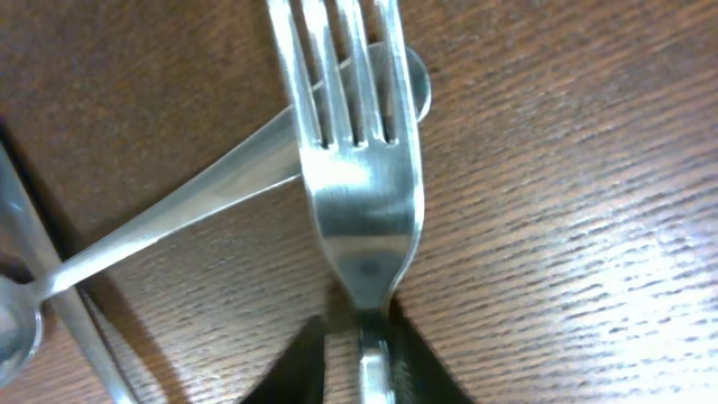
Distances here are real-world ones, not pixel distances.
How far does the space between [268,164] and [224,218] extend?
20mm

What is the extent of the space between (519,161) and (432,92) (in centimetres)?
2.5

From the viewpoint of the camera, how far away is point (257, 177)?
3.55 inches

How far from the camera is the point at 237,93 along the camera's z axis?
0.085 metres

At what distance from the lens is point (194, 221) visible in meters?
0.097

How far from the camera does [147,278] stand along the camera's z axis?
0.343ft

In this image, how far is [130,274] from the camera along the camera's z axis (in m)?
0.105

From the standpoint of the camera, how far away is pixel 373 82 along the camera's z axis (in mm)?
77

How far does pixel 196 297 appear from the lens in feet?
0.341

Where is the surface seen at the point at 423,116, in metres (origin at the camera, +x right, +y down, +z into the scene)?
(0.015, -0.018, 0.080)

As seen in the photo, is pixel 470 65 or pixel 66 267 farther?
pixel 66 267

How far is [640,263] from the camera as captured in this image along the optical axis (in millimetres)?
83

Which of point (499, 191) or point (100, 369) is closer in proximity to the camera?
point (499, 191)

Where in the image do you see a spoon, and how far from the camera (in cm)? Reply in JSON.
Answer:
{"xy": [168, 219], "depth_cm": 9.7}

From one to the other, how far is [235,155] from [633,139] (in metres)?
0.089

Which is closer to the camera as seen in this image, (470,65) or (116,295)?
(470,65)

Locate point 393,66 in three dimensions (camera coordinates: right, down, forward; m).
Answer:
(0.008, -0.028, 0.076)

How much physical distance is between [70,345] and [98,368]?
0.013m
